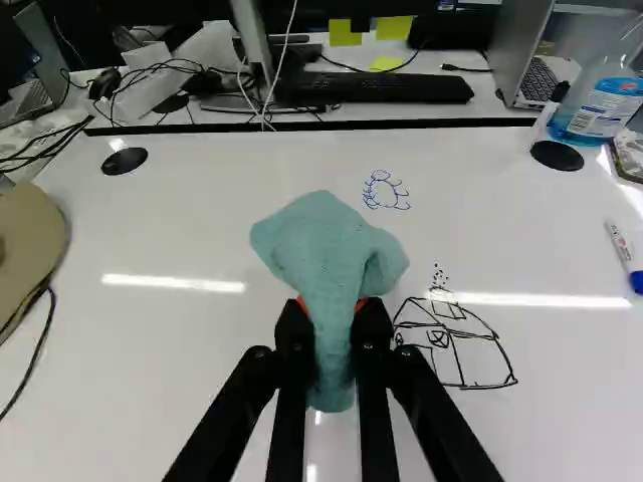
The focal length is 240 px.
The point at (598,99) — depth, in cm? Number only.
37.5

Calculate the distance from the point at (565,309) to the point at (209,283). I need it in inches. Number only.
17.1

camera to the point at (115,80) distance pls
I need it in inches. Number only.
21.1

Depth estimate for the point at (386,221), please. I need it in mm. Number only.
361

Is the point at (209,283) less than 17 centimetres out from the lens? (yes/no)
no

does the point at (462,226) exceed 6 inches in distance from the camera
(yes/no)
yes

